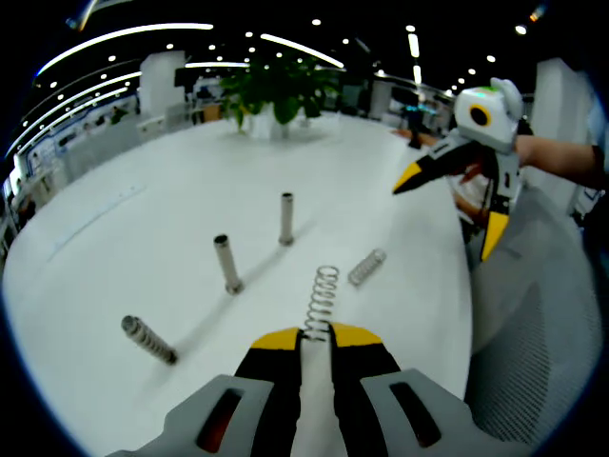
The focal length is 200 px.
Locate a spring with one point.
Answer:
(322, 296)

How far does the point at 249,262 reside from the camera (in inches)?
7.67

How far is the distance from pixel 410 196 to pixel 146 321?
1.435ft

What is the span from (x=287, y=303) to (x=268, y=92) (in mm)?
526

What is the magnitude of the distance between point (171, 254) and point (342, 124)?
1.107 m

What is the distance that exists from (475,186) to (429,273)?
2.800ft

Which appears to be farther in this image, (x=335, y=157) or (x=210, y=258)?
(x=335, y=157)

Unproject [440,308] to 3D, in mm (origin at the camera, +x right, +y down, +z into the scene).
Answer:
(132, 76, 164)

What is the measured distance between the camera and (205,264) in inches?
7.28

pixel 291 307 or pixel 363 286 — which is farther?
pixel 363 286

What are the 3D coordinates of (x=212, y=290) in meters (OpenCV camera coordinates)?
(-0.088, 0.052, 0.162)

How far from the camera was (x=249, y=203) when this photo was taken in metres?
0.279

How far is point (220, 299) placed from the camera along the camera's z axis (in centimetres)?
15.7

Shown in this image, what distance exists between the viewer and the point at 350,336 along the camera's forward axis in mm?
89

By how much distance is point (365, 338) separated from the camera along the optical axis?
0.085 meters

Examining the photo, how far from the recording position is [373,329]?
14.8cm

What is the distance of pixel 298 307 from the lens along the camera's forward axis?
6.36 inches

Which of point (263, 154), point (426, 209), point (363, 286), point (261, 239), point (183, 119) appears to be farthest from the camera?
point (183, 119)
